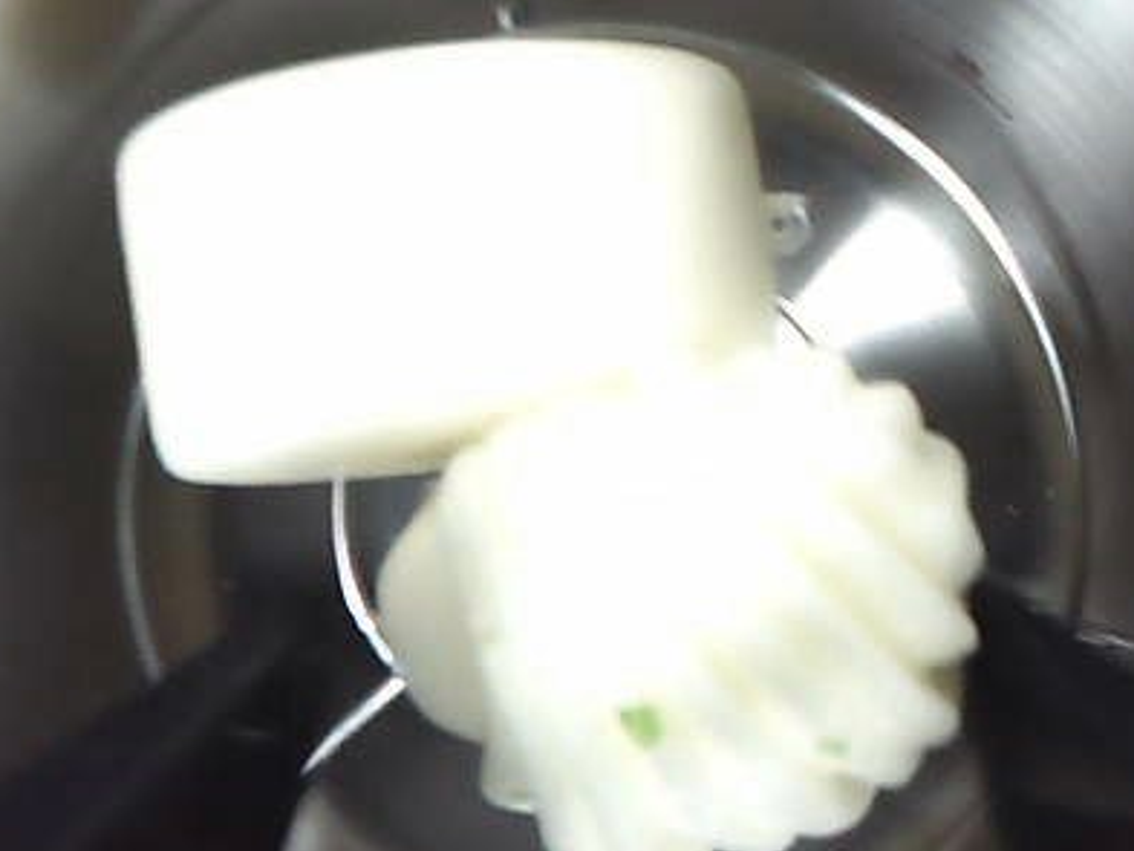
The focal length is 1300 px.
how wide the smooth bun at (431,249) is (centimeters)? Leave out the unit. 3.2
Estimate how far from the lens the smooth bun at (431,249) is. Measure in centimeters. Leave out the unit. 10.5
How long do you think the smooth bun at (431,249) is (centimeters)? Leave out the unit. 5.5
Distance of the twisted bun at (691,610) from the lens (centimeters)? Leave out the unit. 9.7
